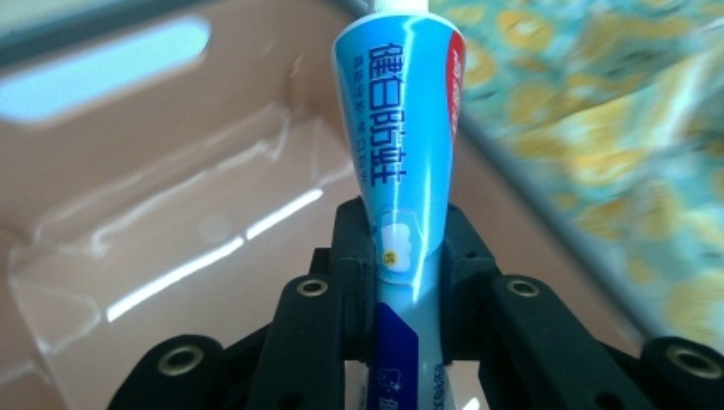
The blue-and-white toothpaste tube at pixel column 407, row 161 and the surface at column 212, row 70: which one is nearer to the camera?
the blue-and-white toothpaste tube at pixel column 407, row 161
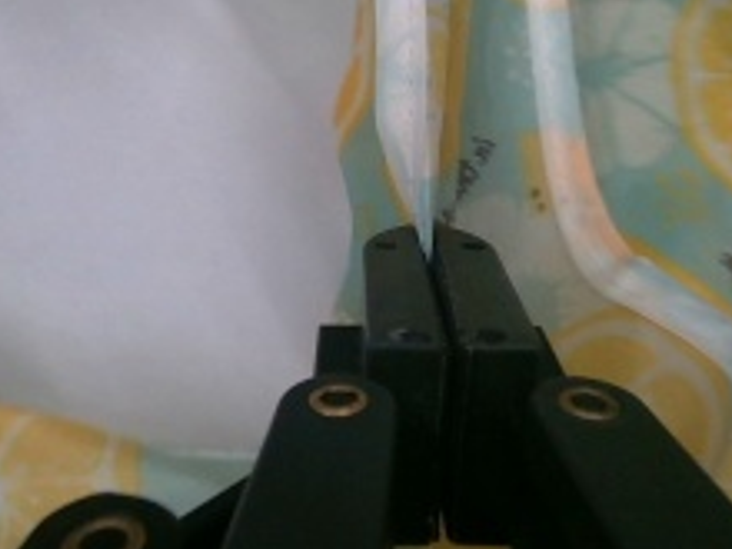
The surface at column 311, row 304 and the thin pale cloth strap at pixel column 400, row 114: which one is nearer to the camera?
the thin pale cloth strap at pixel column 400, row 114
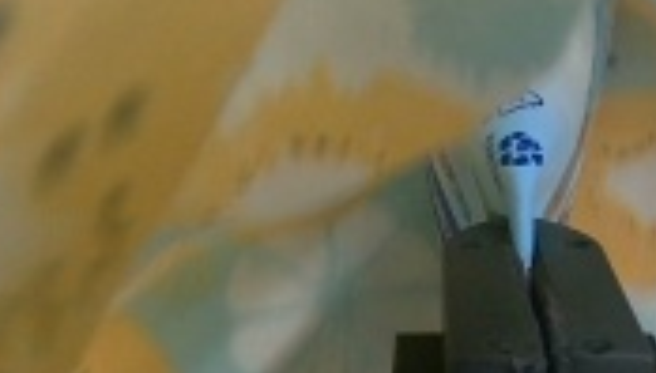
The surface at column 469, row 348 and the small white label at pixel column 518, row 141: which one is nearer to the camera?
the surface at column 469, row 348
